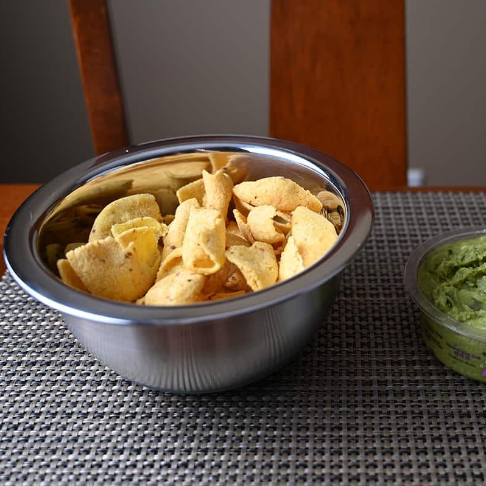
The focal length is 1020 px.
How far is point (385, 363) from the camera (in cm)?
62.8
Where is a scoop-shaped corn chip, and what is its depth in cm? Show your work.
Pixel: (118, 264)
Edge pixels: (76, 273), (159, 256)
Size in pixels = √((159 − 76)² + (273 − 256)²) = 85 px
True size ≈ 4.8 cm
Distance = focal length × true size ÷ size in pixels = 1020 × 4.8 ÷ 85 = 57.6 cm
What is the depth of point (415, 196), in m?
0.819
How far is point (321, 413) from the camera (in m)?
0.590
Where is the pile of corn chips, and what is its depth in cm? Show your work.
Pixel: (203, 241)
Edge pixels: (56, 267), (334, 212)
Size in pixels = √((334 − 56)² + (267 − 212)²) = 283 px
True size ≈ 16.7 cm
Distance = focal length × true size ÷ size in pixels = 1020 × 16.7 ÷ 283 = 60.2 cm
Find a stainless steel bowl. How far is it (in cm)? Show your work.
Pixel: (199, 326)
Edge pixels: (12, 273), (354, 256)
Size in pixels = √((354 − 12)² + (273 − 256)²) = 342 px
True size ≈ 19.0 cm
Distance = focal length × true size ÷ size in pixels = 1020 × 19.0 ÷ 342 = 56.7 cm
